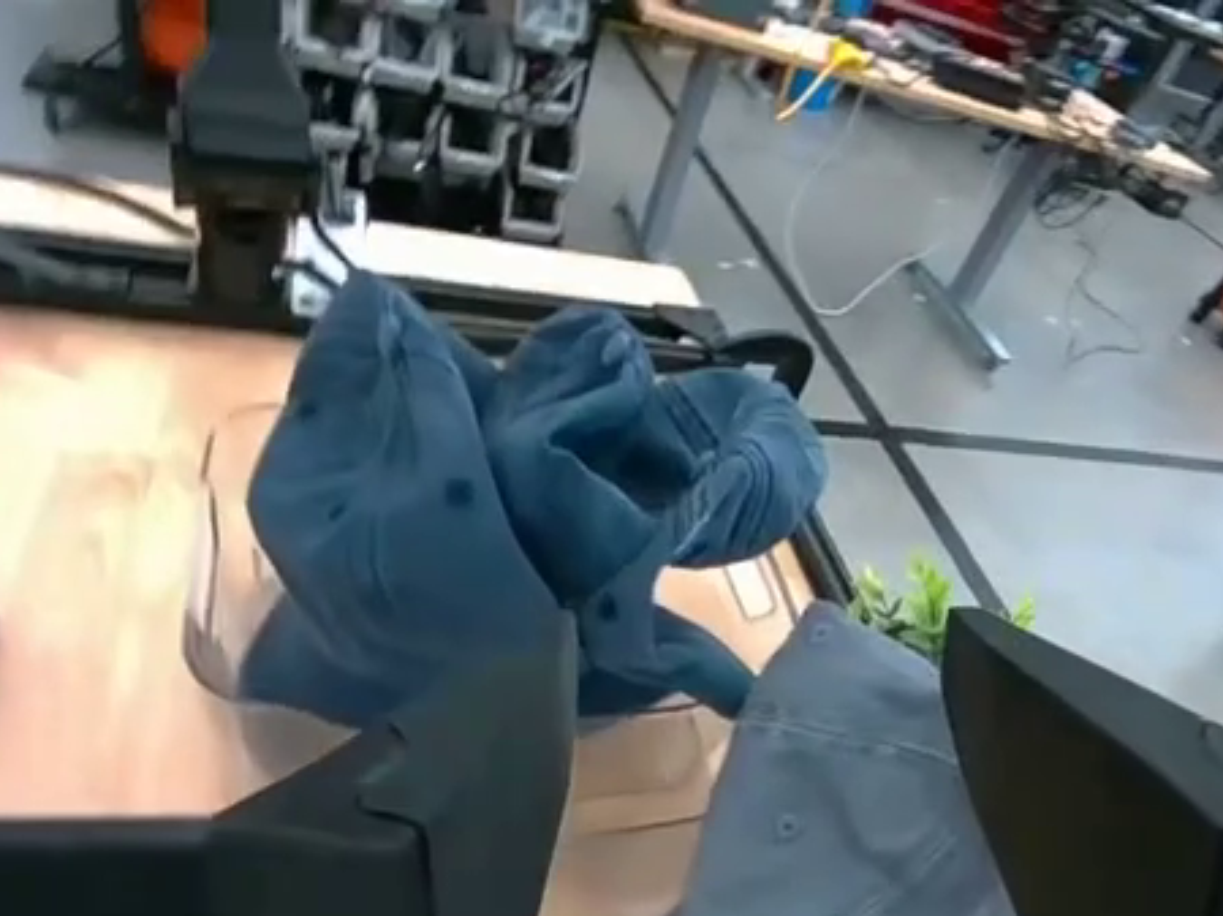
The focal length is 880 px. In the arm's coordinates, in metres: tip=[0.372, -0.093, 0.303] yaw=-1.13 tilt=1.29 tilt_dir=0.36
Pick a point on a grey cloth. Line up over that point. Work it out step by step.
Grey cloth: pixel (843, 887)
Where the gripper would land: below the image
Gap right in the image ≈ 0.080 m
Gap up in the image ≈ 0.054 m
Image right, in the arm's axes = (cos(yaw), sin(yaw)) = (cos(-1.13), sin(-1.13)) = (0.427, -0.904)
Image up, in the arm's axes = (-sin(yaw), cos(yaw)) = (0.904, 0.427)
Move = gap right · image right + gap up · image up = 0.080 · (0.427, -0.904) + 0.054 · (0.904, 0.427) = (0.083, -0.049) m
Goal = tip + move = (0.372, -0.093) + (0.083, -0.049) = (0.455, -0.142) m
Length of the move = √(0.083² + (-0.049)²) = 0.096 m
Lined up before moving (within 0.02 m)? 0.096 ≥ 0.02, so no
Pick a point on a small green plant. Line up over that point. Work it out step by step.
Small green plant: pixel (911, 615)
Where the gripper would land: below the image
Gap right in the image ≈ 0.139 m
Gap up in the image ≈ 0.190 m
Image right, in the arm's axes = (cos(yaw), sin(yaw)) = (cos(-1.13), sin(-1.13)) = (0.427, -0.904)
Image up, in the arm's axes = (-sin(yaw), cos(yaw)) = (0.904, 0.427)
Move = gap right · image right + gap up · image up = 0.139 · (0.427, -0.904) + 0.190 · (0.904, 0.427) = (0.231, -0.045) m
Goal = tip + move = (0.372, -0.093) + (0.231, -0.045) = (0.603, -0.138) m
Length of the move = √(0.231² + (-0.045)²) = 0.235 m
Lined up before moving (within 0.02 m)? 0.235 ≥ 0.02, so no
